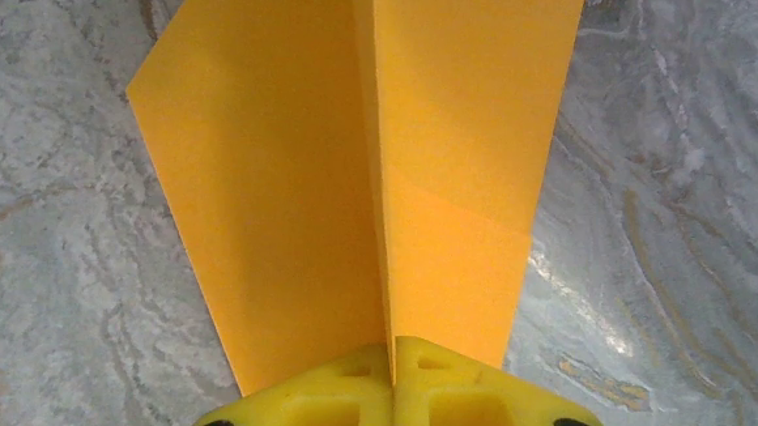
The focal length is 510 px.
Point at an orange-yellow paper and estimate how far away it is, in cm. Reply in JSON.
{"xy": [344, 99], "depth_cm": 12.2}
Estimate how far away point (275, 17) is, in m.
0.126
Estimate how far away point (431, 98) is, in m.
0.126
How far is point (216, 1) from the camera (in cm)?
12.4
